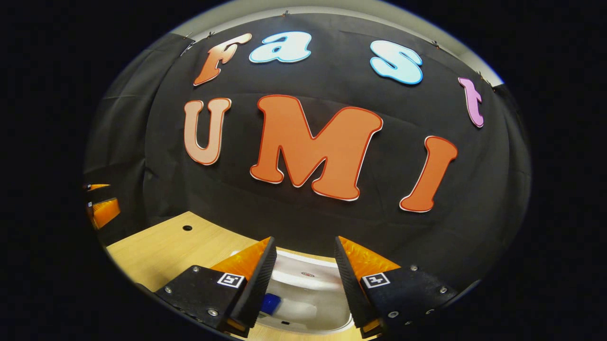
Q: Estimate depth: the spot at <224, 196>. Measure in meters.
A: roughly 0.552 m
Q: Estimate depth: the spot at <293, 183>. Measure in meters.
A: roughly 0.449 m
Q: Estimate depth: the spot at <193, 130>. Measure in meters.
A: roughly 0.477 m
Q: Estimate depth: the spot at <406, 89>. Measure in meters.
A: roughly 0.281 m
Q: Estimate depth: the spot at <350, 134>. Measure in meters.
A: roughly 0.357 m
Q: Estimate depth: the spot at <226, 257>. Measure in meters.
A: roughly 0.464 m
